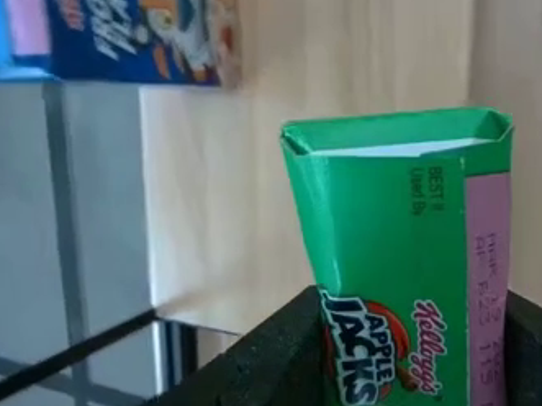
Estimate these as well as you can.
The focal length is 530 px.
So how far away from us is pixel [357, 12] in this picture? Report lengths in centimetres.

26.5

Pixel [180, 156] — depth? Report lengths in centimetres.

33.4

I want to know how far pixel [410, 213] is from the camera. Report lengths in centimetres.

7.7

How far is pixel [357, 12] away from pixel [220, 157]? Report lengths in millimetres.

114

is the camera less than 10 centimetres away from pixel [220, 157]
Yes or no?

no

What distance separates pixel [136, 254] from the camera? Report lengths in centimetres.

156.9

